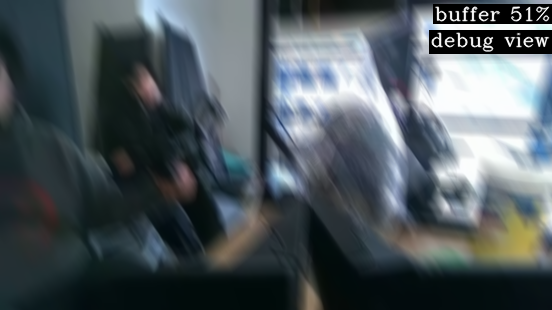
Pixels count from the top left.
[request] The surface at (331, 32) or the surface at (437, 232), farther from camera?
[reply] The surface at (331, 32), it's more distant.
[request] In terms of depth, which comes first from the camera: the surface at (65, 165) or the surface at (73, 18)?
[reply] The surface at (65, 165).
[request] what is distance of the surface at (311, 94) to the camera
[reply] I'd say 3.61 meters.
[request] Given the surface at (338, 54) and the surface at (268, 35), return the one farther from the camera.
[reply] The surface at (338, 54) lies farther out.
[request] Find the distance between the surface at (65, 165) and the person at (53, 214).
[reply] approx 0.14 meters
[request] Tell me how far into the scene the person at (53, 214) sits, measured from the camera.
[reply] It's 0.69 meters away.
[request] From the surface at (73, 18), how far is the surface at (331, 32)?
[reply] Best guess: 2.73 meters.
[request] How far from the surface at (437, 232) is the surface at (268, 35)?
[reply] About 0.67 meters.
